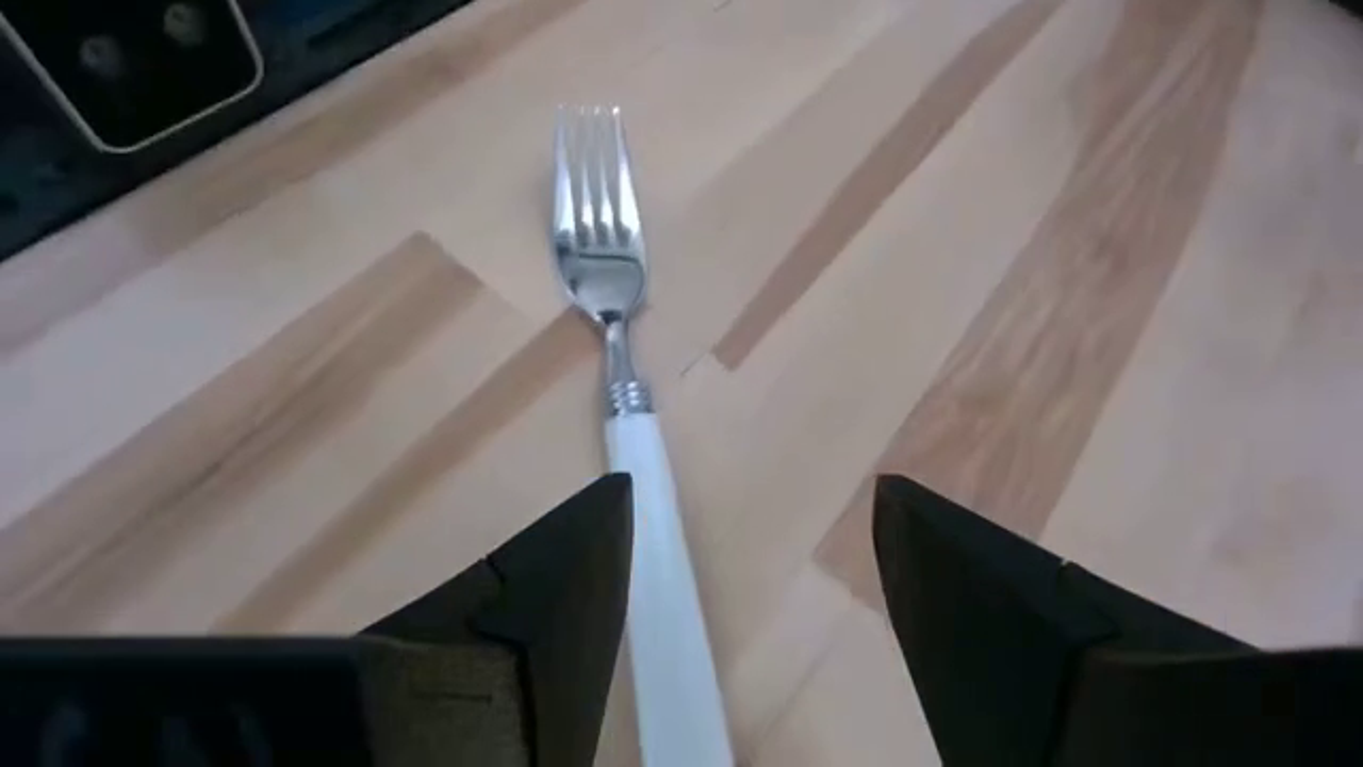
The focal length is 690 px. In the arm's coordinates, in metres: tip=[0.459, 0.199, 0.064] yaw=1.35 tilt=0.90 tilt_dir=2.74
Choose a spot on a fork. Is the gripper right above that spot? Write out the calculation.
Fork: pixel (599, 235)
Spot straight below the gripper: (688, 583)
Error right in the image ≈ -0.026 m
Error up in the image ≈ 0.090 m
Image right, in the arm's axes = (cos(yaw), sin(yaw)) = (cos(1.35), sin(1.35)) = (0.219, 0.976)
Image up, in the arm's axes = (-sin(yaw), cos(yaw)) = (-0.976, 0.219)
Move = error right · image right + error up · image up = -0.026 · (0.219, 0.976) + 0.090 · (-0.976, 0.219) = (-0.094, -0.006) m
Target = tip + move = (0.459, 0.199) + (-0.094, -0.006) = (0.365, 0.193) m
Distance to move = √((-0.094)² + (-0.006)²) = 0.094 m
Lined up (within 0.02 m)? 0.094 ≥ 0.02, so no
